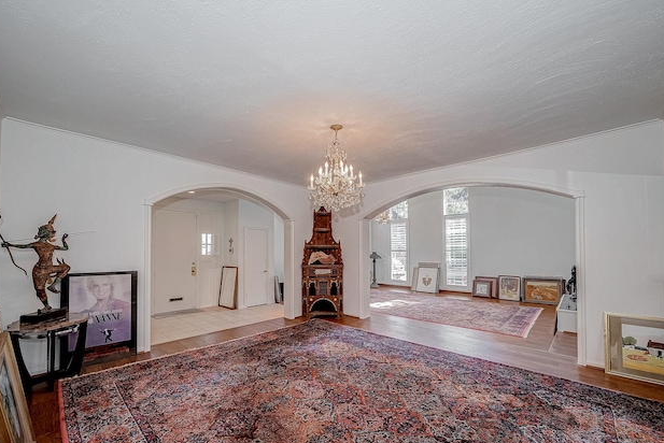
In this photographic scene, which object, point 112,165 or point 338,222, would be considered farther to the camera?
point 338,222

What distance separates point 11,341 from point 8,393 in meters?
0.87

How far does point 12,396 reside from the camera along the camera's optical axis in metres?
2.10

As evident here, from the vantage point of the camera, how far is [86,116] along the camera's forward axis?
3.18 metres

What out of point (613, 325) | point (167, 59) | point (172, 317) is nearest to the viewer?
point (167, 59)

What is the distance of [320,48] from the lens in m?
2.05

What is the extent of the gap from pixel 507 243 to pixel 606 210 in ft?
17.5

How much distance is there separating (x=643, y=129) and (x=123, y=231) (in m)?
6.42

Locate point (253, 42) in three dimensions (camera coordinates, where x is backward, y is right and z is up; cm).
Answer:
(-198, -51, 116)

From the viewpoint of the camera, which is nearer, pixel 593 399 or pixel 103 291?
pixel 593 399

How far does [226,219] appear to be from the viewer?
26.3ft

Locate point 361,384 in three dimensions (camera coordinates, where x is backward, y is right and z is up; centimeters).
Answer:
(-322, 30, -172)

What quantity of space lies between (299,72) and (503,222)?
27.5 ft

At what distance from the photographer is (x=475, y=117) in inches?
125

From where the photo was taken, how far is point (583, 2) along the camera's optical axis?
169 cm

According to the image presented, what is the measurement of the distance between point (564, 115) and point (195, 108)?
370cm

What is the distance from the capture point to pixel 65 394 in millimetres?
2942

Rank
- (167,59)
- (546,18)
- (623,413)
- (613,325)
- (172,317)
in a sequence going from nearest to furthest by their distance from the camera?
(546,18), (167,59), (623,413), (613,325), (172,317)

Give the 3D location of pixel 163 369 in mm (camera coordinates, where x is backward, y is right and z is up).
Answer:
(-3592, -1993, -1746)

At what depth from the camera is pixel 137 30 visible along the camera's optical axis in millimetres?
1869

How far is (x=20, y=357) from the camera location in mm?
2997

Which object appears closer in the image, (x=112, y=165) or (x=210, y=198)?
(x=112, y=165)

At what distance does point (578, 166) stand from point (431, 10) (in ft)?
11.1
